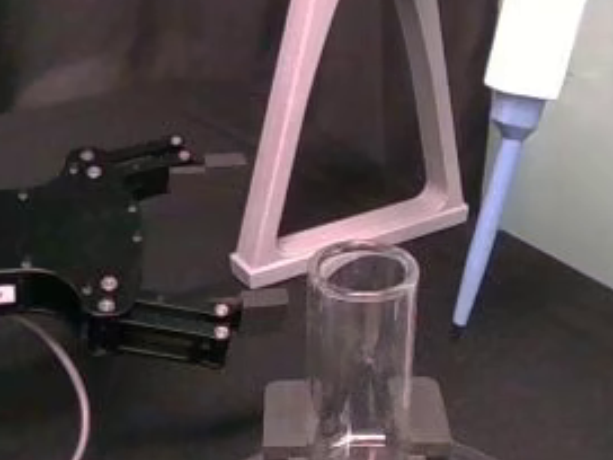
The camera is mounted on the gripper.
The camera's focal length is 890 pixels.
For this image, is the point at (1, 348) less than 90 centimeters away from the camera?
Yes
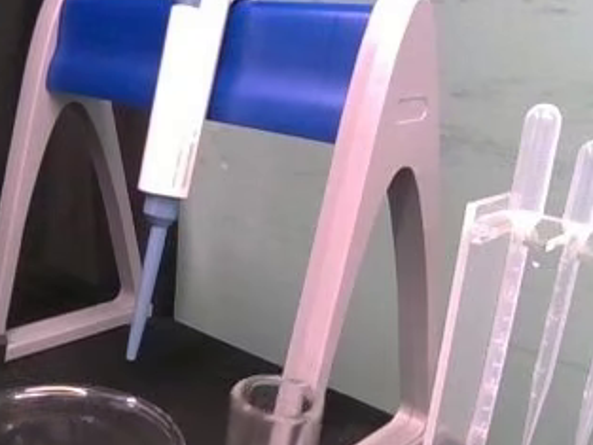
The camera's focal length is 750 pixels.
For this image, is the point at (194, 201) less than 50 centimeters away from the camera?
No
